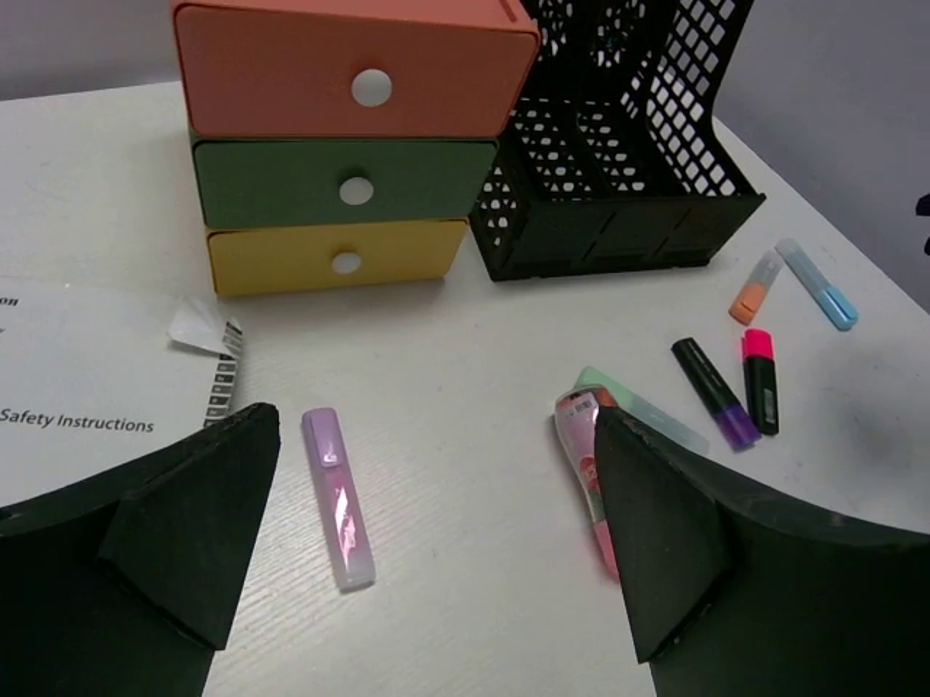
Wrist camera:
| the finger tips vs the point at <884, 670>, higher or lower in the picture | higher |
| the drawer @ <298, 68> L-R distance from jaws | 3.1 in left |
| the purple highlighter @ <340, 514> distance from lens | 13.9 in |
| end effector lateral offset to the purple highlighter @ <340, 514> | 2.6 in left |
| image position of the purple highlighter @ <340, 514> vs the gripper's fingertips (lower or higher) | lower |
